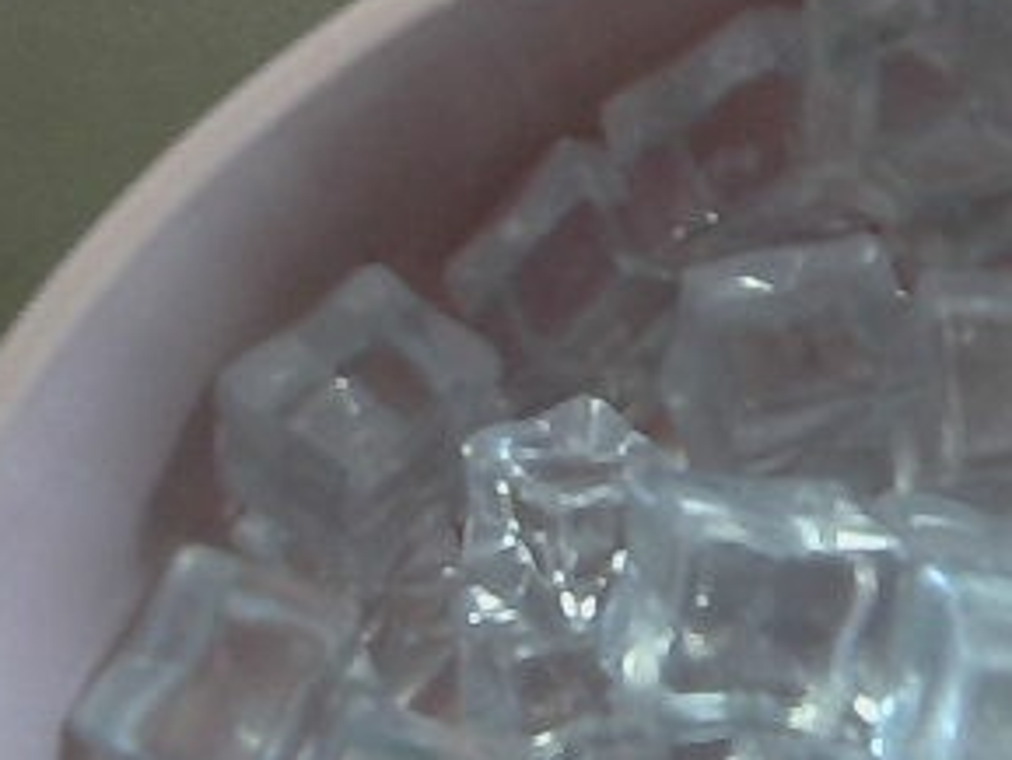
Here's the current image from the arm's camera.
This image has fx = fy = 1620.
The ice at column 796, row 344 is roughly 3cm across.
